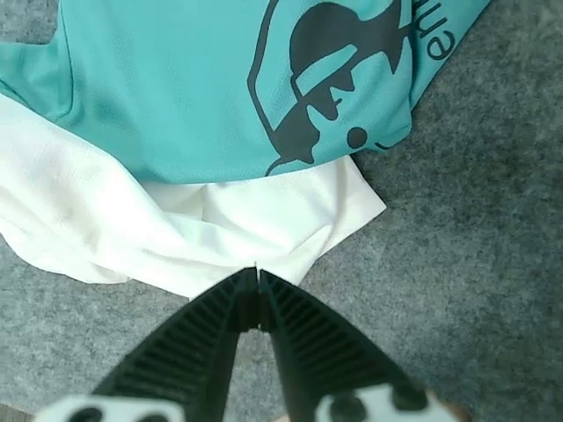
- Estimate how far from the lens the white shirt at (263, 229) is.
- 18.7 cm
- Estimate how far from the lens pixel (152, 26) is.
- 18.1 cm
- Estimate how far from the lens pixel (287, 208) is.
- 18.9 cm
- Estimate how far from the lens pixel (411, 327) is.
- 21.8 cm
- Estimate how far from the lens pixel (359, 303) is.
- 21.9 cm
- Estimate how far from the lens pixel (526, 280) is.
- 20.9 cm
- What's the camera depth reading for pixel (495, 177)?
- 20.5 cm
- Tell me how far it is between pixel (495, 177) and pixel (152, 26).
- 18.3 cm
